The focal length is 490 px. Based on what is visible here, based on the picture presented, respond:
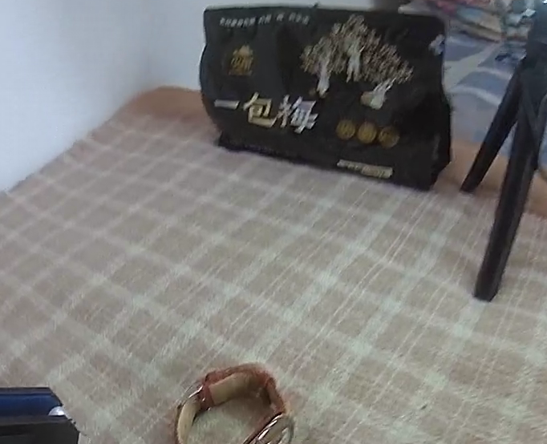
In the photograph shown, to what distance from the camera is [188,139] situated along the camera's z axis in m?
0.53

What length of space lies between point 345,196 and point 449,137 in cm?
11.1

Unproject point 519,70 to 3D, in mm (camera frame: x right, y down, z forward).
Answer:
(160, -112, 296)

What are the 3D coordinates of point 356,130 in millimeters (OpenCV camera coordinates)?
(68, -79, 411)

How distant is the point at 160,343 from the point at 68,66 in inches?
15.89

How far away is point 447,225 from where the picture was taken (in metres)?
0.36

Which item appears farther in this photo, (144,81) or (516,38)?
(516,38)

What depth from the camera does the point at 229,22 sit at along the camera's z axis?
1.459 ft

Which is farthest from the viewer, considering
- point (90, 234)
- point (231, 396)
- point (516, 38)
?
point (516, 38)

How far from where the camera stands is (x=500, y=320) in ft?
0.91

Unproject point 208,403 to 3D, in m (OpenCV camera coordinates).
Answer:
(-0.036, 0.095, 0.247)

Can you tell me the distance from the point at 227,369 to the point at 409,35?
0.921ft

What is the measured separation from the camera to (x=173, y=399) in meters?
0.26

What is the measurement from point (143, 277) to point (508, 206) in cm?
25.3

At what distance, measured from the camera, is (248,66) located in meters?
0.45

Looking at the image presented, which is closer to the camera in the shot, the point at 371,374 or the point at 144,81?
the point at 371,374

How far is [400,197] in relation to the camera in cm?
39.9

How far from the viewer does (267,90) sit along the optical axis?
0.45 meters

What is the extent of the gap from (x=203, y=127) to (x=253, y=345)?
330 mm

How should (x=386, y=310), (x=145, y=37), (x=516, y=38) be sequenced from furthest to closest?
1. (x=516, y=38)
2. (x=145, y=37)
3. (x=386, y=310)

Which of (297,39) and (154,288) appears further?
(297,39)

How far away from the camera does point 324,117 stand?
1.390 ft

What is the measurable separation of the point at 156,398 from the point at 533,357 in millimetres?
218
